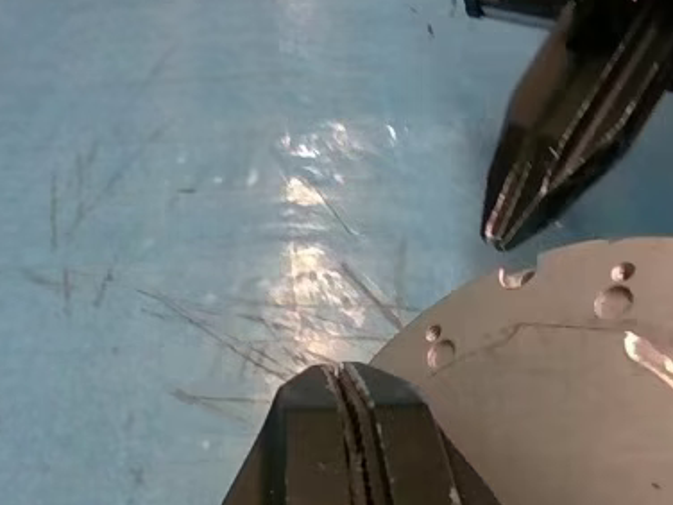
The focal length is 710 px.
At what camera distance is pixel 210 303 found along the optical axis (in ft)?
0.694

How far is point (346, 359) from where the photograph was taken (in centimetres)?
19.6

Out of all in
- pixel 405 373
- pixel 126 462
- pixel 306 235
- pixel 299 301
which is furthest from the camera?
pixel 306 235

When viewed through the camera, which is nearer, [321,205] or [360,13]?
[321,205]

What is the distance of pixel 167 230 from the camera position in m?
0.236

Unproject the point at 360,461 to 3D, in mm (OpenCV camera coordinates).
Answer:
(3, 22, 74)

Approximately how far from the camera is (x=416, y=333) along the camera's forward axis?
0.400 ft

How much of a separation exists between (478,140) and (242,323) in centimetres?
11.9

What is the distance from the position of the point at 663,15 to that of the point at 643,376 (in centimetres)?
12.9

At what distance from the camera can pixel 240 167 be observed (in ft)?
0.858

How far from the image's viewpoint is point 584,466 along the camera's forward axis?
0.093 m

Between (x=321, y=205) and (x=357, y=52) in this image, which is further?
(x=357, y=52)

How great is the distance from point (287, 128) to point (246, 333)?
0.105 meters

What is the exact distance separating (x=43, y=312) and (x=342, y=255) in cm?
9.5

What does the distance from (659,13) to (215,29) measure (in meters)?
0.208

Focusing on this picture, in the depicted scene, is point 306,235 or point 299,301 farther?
point 306,235

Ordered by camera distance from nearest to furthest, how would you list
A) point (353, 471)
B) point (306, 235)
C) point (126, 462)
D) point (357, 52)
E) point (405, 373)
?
point (353, 471)
point (405, 373)
point (126, 462)
point (306, 235)
point (357, 52)

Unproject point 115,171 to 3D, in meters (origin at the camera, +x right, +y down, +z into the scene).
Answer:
(-0.082, -0.030, 0.261)

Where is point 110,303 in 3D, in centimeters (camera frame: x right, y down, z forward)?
(-7.0, 1.6, 21.2)

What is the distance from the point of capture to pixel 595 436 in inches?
3.73

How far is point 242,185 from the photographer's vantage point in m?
0.254

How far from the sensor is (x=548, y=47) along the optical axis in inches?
8.28

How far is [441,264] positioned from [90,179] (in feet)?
0.431
